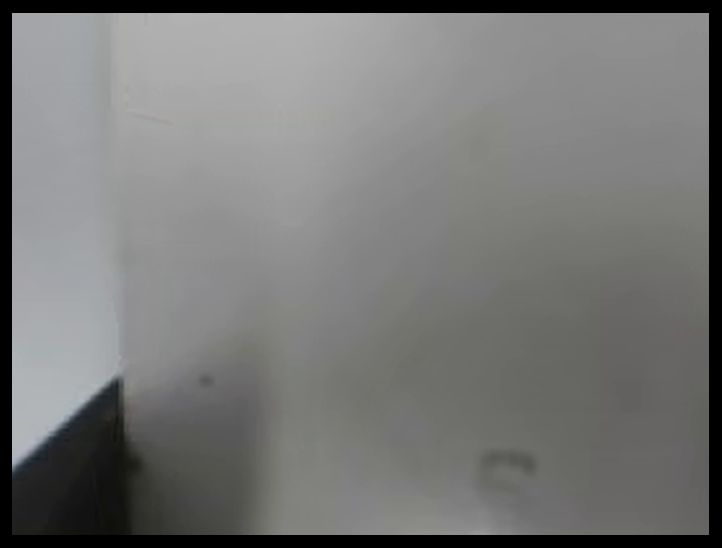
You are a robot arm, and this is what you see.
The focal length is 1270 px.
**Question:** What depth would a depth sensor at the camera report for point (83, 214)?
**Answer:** about 14.3 centimetres

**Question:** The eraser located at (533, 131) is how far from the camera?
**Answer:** about 9.2 centimetres

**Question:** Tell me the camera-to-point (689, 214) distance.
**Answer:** about 9.2 centimetres

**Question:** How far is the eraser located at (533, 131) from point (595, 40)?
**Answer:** about 0.8 centimetres

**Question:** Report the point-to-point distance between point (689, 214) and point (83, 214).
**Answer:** about 7.4 centimetres

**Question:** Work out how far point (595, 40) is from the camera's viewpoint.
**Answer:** about 9.0 centimetres

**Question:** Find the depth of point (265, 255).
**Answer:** about 9.8 centimetres

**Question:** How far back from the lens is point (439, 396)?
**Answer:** about 9.8 centimetres

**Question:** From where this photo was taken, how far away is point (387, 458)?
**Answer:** about 10.0 centimetres

